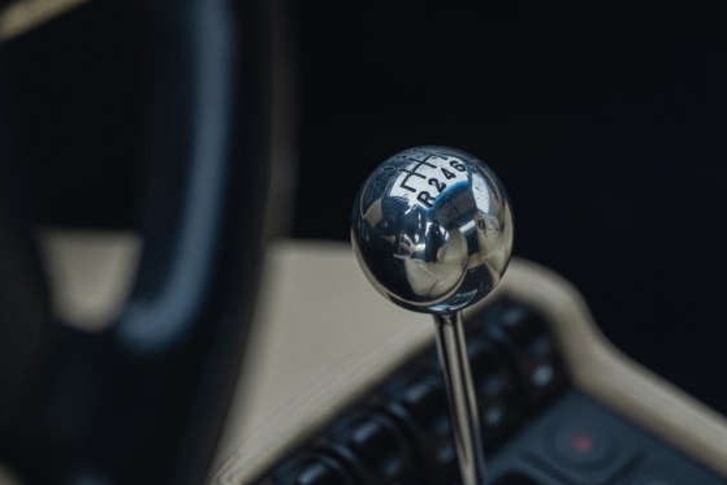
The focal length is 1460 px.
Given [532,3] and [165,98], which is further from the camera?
[532,3]

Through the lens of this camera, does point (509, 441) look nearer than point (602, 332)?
Yes

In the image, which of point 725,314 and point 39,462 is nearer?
point 39,462

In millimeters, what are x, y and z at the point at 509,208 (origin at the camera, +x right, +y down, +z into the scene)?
(55, -13, 548)

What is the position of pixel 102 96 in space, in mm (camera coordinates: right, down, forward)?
(-219, -122, 1227)

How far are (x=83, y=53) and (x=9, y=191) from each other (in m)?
0.72

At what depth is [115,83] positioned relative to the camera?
1.22m

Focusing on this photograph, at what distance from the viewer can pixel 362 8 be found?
1711mm

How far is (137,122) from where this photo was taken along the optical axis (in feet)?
4.25

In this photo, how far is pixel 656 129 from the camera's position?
1.68 meters

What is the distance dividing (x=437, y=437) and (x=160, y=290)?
0.30 meters

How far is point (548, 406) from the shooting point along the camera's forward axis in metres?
0.83

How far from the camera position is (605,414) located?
818mm

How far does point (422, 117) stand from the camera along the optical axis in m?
1.72

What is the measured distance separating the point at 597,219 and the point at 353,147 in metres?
0.30

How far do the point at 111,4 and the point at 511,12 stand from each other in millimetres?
776

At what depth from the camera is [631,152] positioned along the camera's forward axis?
5.43 ft

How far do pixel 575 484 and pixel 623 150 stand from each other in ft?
3.04

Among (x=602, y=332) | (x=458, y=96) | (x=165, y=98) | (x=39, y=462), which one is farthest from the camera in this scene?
(x=458, y=96)

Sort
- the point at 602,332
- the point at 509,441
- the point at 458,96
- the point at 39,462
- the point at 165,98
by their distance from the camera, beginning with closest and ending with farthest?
the point at 39,462 < the point at 165,98 < the point at 509,441 < the point at 602,332 < the point at 458,96

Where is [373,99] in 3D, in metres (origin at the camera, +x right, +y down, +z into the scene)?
(0.01, -0.17, 1.72)

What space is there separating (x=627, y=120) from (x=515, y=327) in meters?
0.94

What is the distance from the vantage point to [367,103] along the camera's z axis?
5.65 ft
